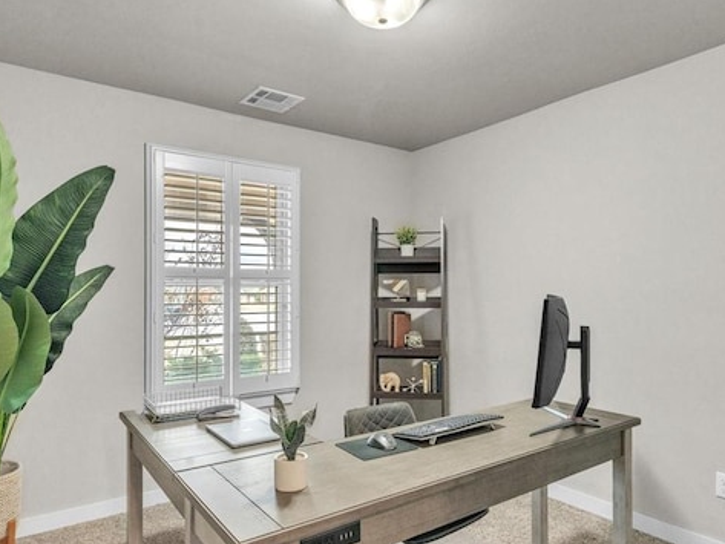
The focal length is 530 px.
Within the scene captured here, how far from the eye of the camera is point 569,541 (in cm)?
276

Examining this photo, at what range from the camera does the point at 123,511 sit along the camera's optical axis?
3.23 metres

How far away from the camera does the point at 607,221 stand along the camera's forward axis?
10.3 feet

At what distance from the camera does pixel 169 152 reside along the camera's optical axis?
3474mm

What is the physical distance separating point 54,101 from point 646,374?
146 inches

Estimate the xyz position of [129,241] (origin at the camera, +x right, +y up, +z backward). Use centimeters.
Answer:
(-144, 18, -336)

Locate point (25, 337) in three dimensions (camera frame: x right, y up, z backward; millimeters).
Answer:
(-1394, -278, -2243)

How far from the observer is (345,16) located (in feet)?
7.97

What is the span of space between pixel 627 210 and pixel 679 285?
1.75 feet

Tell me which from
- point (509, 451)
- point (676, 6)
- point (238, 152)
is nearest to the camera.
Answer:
point (509, 451)

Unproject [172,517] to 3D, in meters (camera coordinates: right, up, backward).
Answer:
(-1.15, -1.49, -3.17)

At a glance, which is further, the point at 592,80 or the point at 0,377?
the point at 592,80

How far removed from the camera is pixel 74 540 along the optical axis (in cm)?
288

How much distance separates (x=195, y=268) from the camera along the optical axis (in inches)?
138

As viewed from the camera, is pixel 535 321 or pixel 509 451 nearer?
pixel 509 451

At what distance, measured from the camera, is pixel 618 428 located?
7.20ft

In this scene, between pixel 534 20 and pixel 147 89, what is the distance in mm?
2282

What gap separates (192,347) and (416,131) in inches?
89.3

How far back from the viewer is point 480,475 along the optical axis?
1.70 meters

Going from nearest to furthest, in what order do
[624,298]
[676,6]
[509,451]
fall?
1. [509,451]
2. [676,6]
3. [624,298]

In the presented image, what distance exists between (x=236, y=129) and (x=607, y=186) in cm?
249

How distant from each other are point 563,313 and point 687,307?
1.06 m
